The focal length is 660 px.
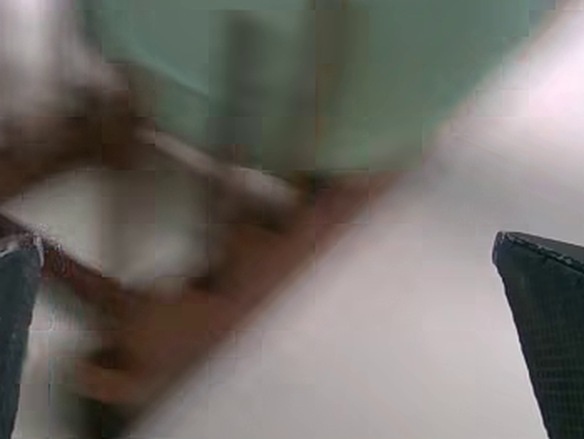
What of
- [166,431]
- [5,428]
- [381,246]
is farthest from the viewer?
[381,246]

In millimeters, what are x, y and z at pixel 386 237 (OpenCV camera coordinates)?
(34, 7, 254)

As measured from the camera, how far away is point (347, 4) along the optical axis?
17.3cm

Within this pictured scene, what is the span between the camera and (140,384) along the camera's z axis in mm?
160

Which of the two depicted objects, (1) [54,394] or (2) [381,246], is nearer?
(1) [54,394]

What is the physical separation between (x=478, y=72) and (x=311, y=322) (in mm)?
89

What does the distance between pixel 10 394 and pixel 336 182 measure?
173 millimetres

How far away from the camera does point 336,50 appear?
0.180 metres

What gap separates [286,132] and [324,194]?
0.043 meters

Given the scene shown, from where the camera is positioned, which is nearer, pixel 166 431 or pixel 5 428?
pixel 5 428

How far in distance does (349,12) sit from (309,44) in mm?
15

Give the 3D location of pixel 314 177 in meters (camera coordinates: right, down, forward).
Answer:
(0.008, -0.015, 0.242)

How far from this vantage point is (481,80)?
0.187 meters

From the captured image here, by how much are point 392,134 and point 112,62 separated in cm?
10.4

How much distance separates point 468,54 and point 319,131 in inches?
1.79

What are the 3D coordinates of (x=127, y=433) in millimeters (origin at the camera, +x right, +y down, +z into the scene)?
(-41, 54, 164)

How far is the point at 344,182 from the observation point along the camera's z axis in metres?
0.246

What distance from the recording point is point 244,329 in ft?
0.655

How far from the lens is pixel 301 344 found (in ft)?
0.663

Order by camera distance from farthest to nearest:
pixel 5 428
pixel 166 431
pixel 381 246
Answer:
pixel 381 246
pixel 166 431
pixel 5 428

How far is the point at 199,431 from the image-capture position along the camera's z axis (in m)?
0.169

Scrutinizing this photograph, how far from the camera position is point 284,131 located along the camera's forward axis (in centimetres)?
20.1
